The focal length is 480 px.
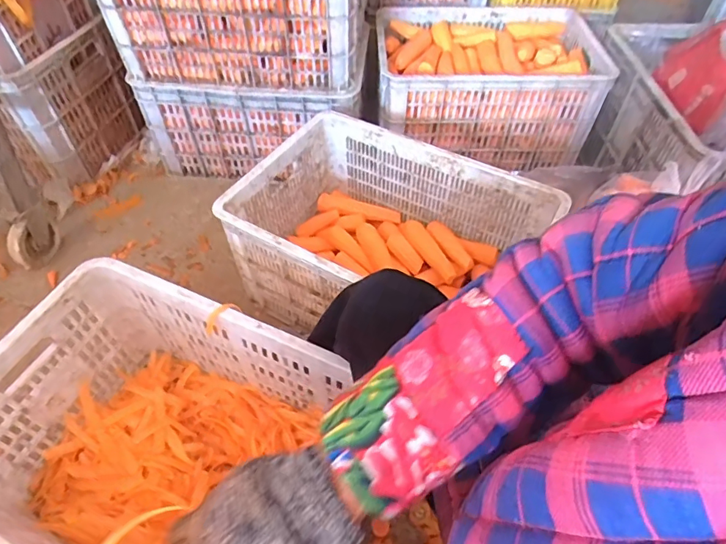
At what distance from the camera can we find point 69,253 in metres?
1.079

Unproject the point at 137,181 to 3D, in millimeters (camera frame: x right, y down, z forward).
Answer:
(-591, -237, 1249)

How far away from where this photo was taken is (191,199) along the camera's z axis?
1211mm

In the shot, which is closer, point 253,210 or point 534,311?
point 534,311

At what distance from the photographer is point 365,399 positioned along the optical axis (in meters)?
0.307

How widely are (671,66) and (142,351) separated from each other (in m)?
1.236

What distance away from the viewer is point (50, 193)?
3.859 ft

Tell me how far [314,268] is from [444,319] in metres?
0.452

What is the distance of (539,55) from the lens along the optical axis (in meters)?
1.146

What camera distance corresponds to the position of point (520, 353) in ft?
0.959

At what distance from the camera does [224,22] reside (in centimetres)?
93.0

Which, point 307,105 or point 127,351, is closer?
point 127,351

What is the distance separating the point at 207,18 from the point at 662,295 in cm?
96.9

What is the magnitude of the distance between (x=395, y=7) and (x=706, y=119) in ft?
2.583

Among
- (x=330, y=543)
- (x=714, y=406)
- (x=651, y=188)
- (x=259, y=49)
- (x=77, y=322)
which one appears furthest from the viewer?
(x=259, y=49)

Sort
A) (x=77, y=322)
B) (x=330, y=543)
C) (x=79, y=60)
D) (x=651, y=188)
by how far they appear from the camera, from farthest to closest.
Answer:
(x=79, y=60), (x=651, y=188), (x=77, y=322), (x=330, y=543)

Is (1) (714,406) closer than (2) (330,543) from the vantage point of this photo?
Yes

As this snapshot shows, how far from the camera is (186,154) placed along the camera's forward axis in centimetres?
120.5

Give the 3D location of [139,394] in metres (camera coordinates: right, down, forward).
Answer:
(-0.380, 0.208, 0.812)

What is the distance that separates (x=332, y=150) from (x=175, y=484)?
27.60 inches

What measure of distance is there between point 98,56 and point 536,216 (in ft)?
3.590

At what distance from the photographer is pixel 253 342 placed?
68.8cm

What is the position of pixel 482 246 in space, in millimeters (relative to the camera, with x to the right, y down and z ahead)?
(248, -52, 990)
